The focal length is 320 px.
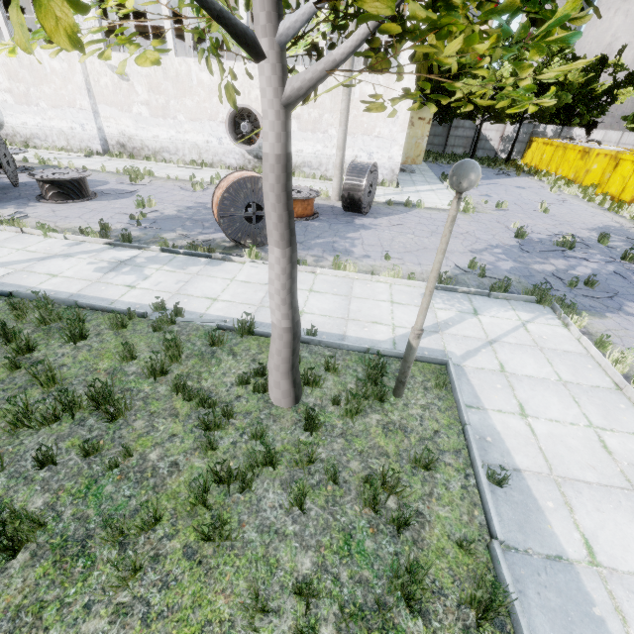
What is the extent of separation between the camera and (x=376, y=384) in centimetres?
527

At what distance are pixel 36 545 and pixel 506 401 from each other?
6344mm

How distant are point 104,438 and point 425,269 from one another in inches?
335

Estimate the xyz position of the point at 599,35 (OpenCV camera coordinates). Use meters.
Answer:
(69.20, -68.96, 77.56)

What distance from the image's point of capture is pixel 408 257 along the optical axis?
33.2 ft

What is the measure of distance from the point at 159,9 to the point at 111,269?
3345cm

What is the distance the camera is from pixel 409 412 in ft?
16.1

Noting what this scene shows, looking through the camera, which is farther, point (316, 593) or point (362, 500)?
point (362, 500)

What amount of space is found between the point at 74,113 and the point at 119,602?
2604 centimetres

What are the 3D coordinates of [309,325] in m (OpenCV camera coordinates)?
(-0.16, 0.18, 6.63)

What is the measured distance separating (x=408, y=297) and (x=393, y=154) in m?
13.5

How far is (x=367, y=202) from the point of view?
13344 millimetres

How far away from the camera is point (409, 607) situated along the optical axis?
292 centimetres

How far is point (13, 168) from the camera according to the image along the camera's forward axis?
13.5 meters

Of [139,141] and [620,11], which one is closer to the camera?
[139,141]

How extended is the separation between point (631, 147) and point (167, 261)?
40086 mm

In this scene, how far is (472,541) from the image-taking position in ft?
11.0

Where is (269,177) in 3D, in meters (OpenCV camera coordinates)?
(-0.46, -1.35, 3.07)

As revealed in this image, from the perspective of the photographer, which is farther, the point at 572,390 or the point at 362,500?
the point at 572,390

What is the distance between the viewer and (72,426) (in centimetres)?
429

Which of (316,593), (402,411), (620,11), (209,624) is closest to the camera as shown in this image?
(209,624)

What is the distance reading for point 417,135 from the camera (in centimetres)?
2366

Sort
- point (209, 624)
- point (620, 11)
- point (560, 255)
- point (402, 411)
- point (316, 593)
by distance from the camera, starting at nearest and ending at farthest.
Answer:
point (209, 624)
point (316, 593)
point (402, 411)
point (560, 255)
point (620, 11)
